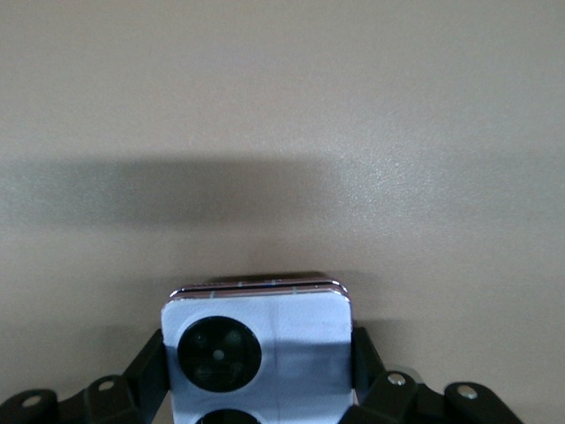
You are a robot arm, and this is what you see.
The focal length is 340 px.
Query: Do you see a phone anywhere? (yes/no)
Result: Yes
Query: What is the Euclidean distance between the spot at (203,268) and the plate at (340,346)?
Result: The camera can't see the plate from here.
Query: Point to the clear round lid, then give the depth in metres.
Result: I can't answer that: there isn't a clear round lid in the photo.
